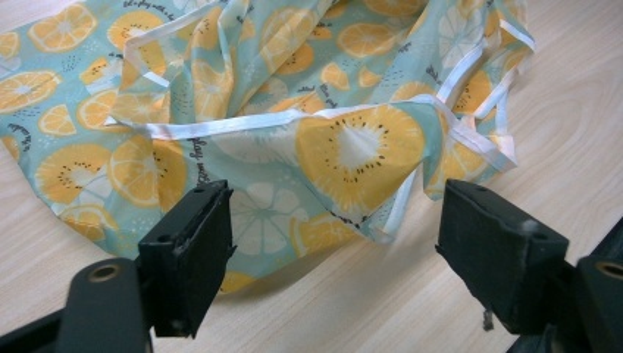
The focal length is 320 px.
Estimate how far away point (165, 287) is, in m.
0.069
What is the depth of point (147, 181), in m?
0.189
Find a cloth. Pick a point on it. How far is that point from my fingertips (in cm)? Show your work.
Where the fingertips would meet: pixel (338, 197), depth ≈ 11.4 cm
Cloth: pixel (306, 99), depth ≈ 23.1 cm
Ahead = object depth − fingertip depth = 23.1 − 11.4 = 11.7 cm
Right of the fingertips ≈ -1.4 cm
Down from the fingertips ≈ -6.3 cm
Distance = √(ahead² + right² + down²) = √(11.7² + (-1.4)² + (-6.3)²) = 13.4 cm
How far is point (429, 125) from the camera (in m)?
0.124
